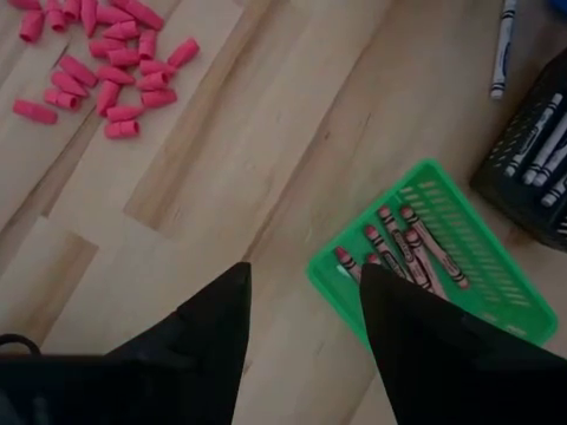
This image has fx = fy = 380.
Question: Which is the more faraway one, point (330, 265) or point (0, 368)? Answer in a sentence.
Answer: Of point (330, 265) and point (0, 368), the one farther from the camera is point (330, 265).

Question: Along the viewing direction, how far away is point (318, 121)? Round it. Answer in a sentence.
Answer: In camera coordinates, point (318, 121) has a depth of 12 in.

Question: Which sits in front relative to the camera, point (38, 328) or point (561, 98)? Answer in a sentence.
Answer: Of point (38, 328) and point (561, 98), the camera is closer to point (38, 328).

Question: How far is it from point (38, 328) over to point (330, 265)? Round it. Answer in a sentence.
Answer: A straight line from point (38, 328) to point (330, 265) would be 8 in long.

